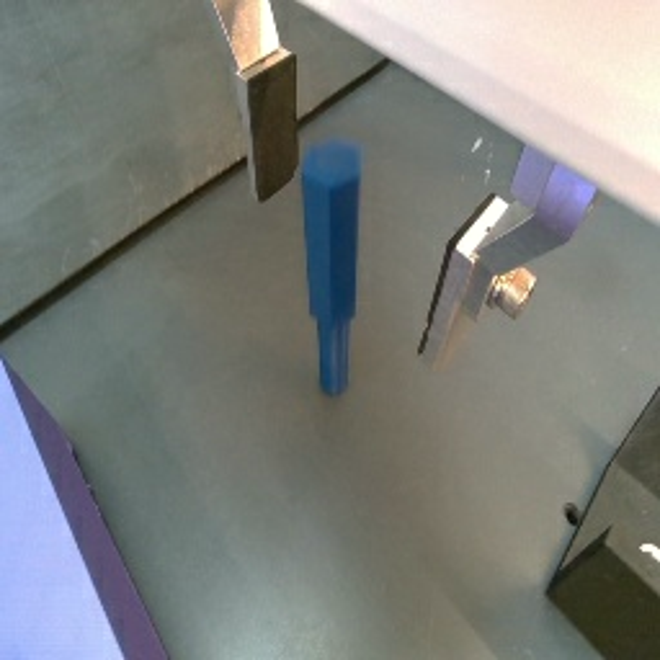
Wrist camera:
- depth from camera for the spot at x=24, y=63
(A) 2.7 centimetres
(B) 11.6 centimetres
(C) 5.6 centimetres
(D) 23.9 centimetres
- D
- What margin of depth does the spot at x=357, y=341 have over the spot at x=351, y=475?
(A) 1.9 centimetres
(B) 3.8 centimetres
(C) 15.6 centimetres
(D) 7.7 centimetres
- B
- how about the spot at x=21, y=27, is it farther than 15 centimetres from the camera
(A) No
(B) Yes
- B
